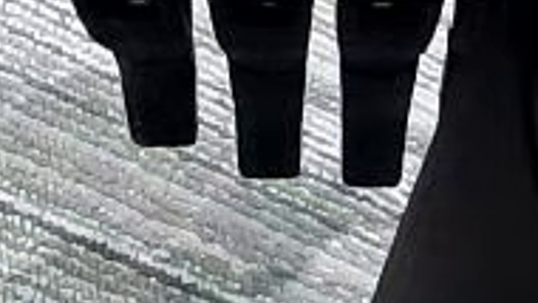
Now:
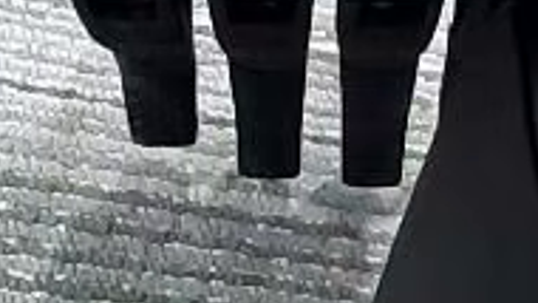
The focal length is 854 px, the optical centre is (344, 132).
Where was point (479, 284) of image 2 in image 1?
on the gripper
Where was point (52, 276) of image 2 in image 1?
out of view
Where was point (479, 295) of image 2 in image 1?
on the gripper
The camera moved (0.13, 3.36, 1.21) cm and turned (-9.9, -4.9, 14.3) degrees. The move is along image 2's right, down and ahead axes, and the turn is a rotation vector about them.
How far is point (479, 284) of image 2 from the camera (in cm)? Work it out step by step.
Match in image 1: it moves with the camera, so can't triangulate
Estimated depth ≈ 6.3 cm
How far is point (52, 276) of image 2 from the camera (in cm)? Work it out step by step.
Match in image 1: out of view, so can't triangulate
Estimated depth ≈ 21.3 cm
